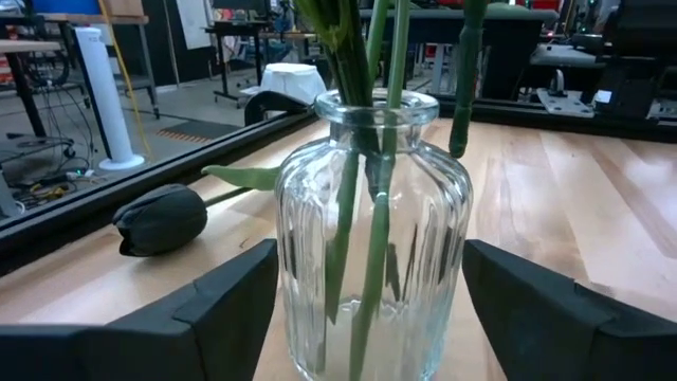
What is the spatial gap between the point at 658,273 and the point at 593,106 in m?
0.346

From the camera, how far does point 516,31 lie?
71.4 centimetres

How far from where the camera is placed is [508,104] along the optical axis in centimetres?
49.2

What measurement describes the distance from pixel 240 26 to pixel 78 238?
439.5 cm

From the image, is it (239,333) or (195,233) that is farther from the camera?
(195,233)

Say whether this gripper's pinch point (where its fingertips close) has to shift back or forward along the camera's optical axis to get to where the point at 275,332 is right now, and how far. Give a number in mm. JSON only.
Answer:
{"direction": "forward", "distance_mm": 32}

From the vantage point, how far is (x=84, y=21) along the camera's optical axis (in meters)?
2.791

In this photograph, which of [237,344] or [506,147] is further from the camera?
[506,147]

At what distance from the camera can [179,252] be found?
188 mm

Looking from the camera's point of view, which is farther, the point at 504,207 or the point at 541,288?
the point at 504,207

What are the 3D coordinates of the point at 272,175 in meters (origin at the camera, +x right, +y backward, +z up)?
(-0.051, -0.251, 0.014)

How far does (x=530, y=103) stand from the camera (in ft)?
1.707

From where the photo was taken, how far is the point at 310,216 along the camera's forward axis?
84 mm

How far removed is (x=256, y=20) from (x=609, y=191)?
4490 mm

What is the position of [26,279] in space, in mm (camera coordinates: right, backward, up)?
(-154, -167, -42)

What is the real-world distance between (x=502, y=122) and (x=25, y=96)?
3.392 meters

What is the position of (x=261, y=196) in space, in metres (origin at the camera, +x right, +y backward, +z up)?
(-0.059, -0.252, -0.002)

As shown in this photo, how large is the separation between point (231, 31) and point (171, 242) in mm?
4421

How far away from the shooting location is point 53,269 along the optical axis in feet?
0.570

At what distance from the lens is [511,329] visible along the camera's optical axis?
0.266 feet

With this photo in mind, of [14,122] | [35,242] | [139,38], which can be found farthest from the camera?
[139,38]

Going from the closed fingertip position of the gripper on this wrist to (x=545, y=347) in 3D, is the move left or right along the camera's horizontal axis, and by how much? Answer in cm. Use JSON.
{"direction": "right", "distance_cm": 3.2}

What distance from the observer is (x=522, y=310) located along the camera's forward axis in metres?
0.077

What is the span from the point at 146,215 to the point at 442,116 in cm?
41.1

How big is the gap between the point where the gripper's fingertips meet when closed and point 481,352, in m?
0.067

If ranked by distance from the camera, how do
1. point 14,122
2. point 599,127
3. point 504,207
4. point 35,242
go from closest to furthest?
point 35,242 < point 504,207 < point 599,127 < point 14,122

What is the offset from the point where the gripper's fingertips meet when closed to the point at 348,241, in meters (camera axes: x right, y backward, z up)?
(-0.008, 0.025, 0.007)
